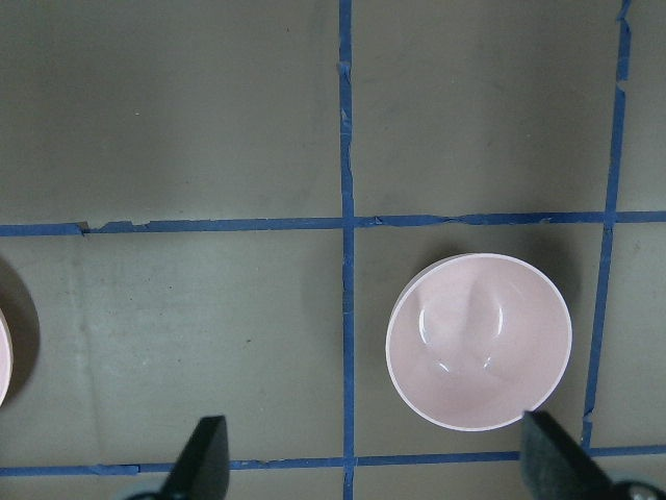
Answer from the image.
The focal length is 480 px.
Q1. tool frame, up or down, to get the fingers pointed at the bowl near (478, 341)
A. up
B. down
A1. B

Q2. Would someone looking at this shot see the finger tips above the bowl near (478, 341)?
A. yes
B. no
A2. B

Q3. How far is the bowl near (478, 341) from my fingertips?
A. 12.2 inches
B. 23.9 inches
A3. A

